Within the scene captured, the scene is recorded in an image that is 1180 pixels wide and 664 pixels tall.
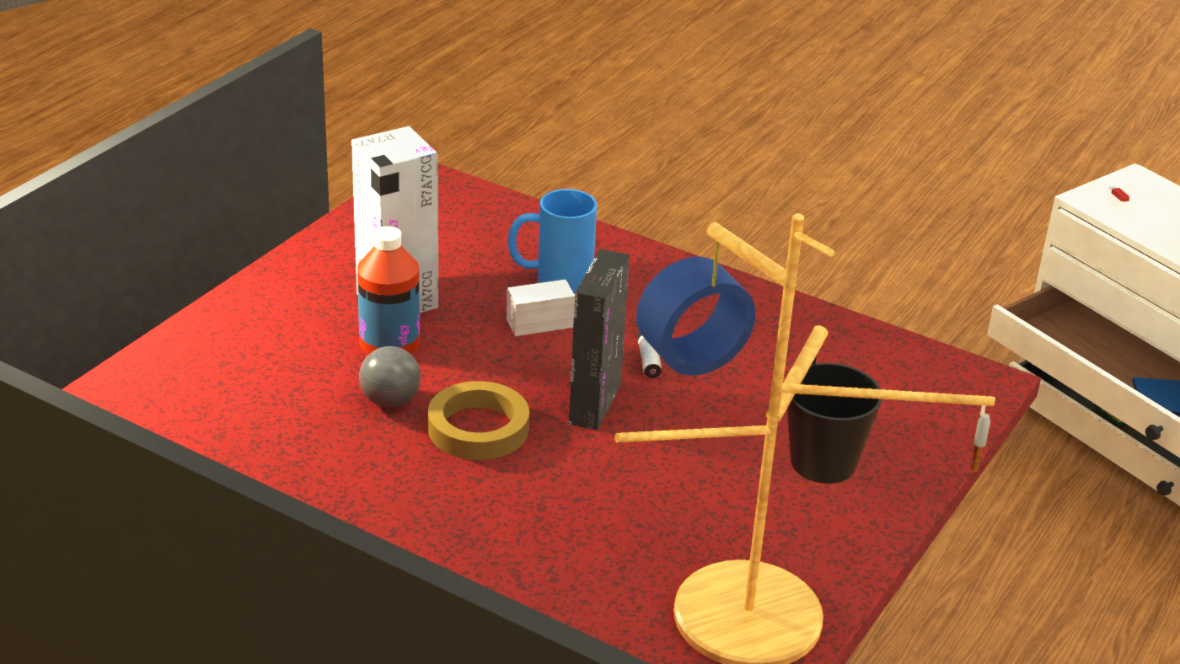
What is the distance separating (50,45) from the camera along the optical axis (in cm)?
470.4

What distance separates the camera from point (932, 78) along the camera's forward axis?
187.73 inches

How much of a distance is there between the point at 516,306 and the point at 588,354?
195 millimetres

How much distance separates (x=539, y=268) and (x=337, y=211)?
12.10 inches

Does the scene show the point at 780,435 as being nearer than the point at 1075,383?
Yes

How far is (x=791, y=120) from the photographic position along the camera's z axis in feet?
14.894

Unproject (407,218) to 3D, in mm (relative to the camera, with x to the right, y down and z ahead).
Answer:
(-206, -128, 2065)

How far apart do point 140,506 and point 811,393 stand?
1.898ft

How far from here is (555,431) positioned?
1973mm

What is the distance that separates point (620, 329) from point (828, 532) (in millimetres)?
321

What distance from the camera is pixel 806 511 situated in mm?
1880

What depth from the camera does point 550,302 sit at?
82.87 inches

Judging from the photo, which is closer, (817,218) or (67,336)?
(67,336)

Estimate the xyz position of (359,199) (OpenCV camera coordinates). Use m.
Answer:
(-0.262, -0.151, 2.085)

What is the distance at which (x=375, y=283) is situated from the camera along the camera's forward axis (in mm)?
2013

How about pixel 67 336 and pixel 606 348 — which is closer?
pixel 606 348

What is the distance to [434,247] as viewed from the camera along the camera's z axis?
2107 mm
